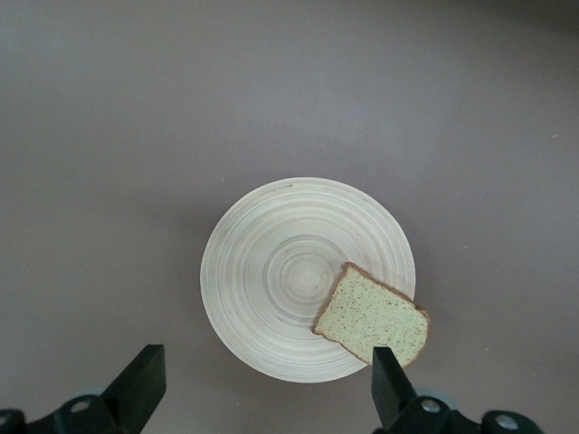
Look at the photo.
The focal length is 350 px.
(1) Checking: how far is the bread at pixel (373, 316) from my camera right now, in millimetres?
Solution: 483 mm
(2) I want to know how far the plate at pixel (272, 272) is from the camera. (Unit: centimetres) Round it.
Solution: 52 cm
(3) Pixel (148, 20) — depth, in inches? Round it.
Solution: 19 in
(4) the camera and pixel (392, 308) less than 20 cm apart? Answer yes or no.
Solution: No
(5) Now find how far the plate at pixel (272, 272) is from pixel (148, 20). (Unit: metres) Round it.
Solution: 0.39 m
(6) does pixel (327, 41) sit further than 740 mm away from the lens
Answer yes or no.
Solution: No
